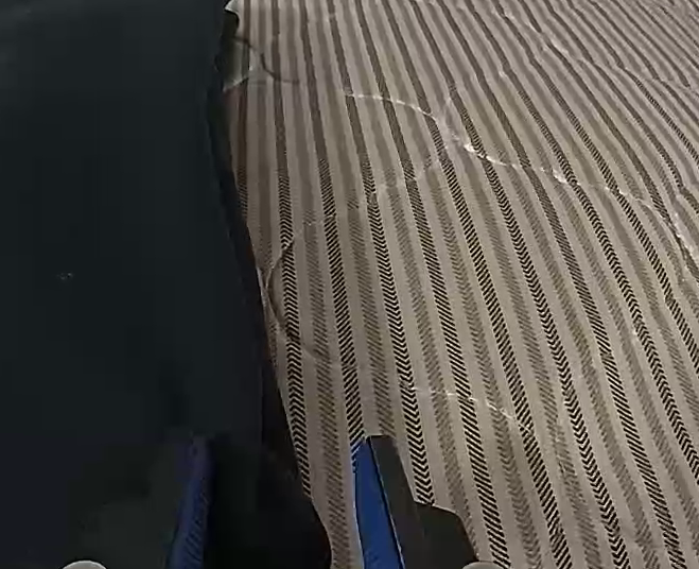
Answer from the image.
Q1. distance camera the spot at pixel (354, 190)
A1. 24.7 cm

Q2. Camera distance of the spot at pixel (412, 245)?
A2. 22.8 cm

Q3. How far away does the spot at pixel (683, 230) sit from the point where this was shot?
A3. 23.0 cm

